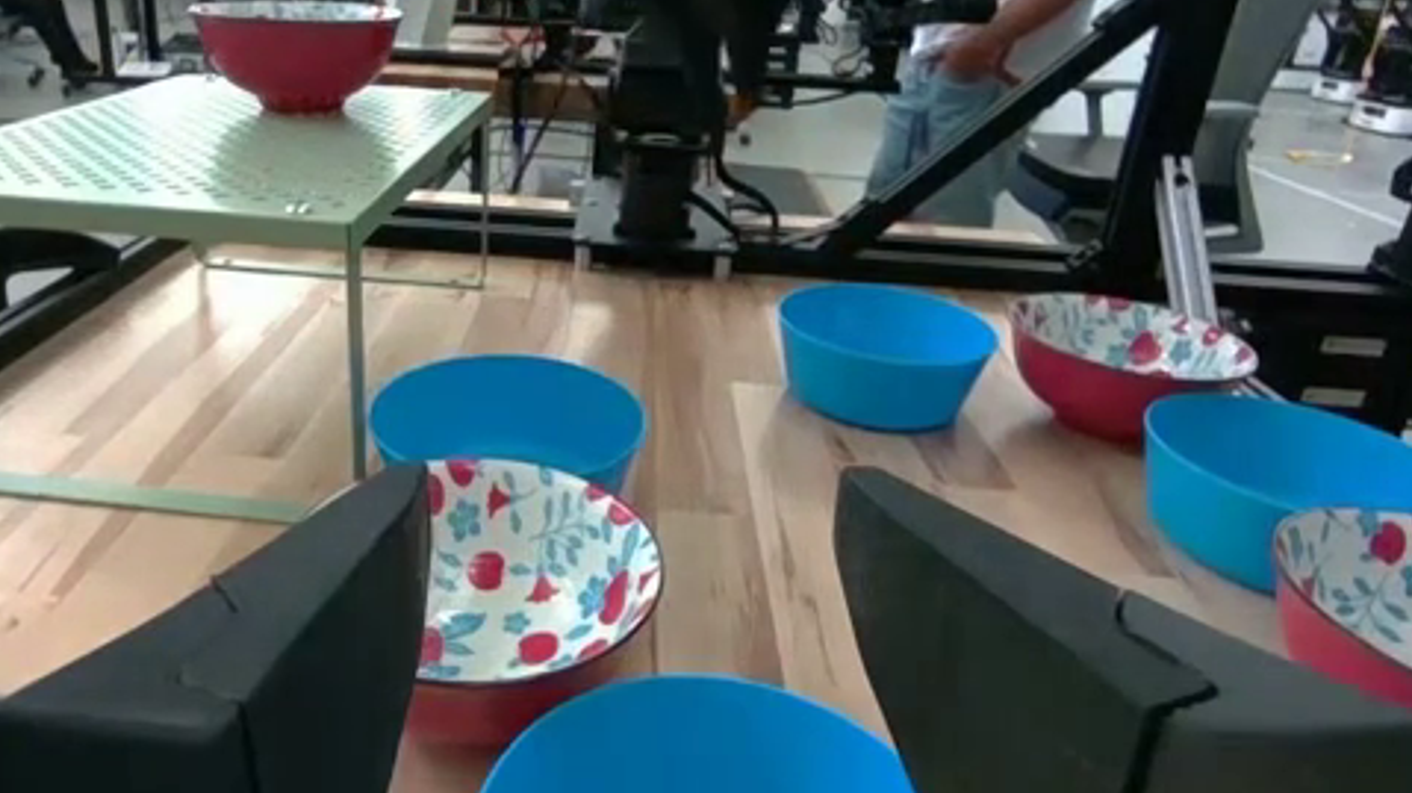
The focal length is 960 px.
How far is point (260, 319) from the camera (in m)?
0.63
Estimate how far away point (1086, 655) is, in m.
0.07
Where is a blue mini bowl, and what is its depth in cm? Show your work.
Pixel: (535, 411)
Edges: (374, 399), (644, 432)
Size in the image = √((644 - 374)² + (432 - 399)²) = 272 px
Real size ≈ 11.9 cm
Distance = focal length · real size / size in the image = 960 · 11.9 / 272 = 42.0 cm
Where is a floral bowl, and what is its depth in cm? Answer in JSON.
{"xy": [1386, 573], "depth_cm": 34.1}
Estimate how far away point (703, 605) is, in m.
0.38
